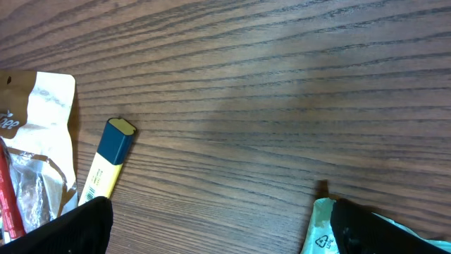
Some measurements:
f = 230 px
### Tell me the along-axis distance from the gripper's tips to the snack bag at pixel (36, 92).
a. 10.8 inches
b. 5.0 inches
b

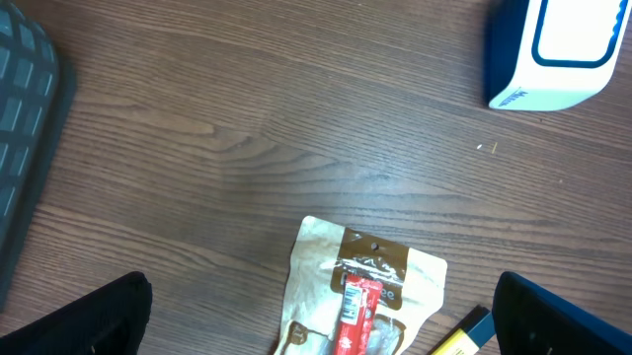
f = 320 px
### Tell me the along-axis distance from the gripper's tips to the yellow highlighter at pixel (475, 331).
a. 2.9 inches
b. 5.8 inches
b

